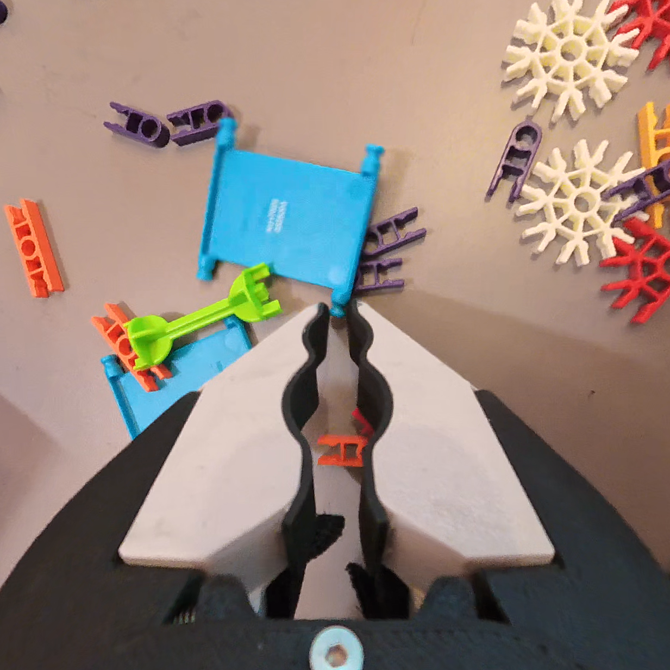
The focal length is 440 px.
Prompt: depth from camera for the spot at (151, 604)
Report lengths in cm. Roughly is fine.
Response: 6 centimetres.

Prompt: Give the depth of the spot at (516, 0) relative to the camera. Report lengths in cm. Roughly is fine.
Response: 15 centimetres.

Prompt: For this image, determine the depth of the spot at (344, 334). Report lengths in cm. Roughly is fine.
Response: 16 centimetres.

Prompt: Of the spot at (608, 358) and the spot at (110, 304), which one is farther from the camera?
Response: The spot at (110, 304).

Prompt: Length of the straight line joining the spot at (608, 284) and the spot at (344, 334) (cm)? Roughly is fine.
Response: 9 centimetres.

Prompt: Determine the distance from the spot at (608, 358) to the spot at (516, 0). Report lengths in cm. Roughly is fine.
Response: 12 centimetres.

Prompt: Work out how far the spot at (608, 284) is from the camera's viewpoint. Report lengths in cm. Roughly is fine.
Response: 14 centimetres.

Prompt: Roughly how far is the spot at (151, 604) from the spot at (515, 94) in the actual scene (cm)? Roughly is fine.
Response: 17 centimetres.

